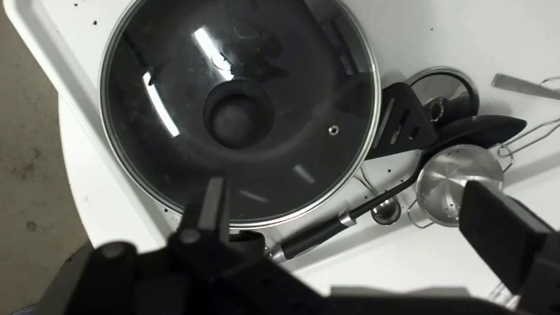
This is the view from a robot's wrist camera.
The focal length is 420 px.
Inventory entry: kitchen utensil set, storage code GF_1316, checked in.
Camera distance of the spot at column 505, row 233? [inches] Answer: 5.4 in
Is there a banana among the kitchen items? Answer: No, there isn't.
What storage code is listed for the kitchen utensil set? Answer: GF_1316
between the black-handled utensil located at column 318, row 232 and the spot at column 7, row 97 which is further from camera Answer: the spot at column 7, row 97
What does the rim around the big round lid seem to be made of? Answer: It seems to be made of shiny metal.
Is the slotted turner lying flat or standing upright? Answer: It is lying flat among the other utensils.
Does the spot at column 528, row 139 fall at a range of less than 31 in from the camera? Reply YES or NO. Answer: YES
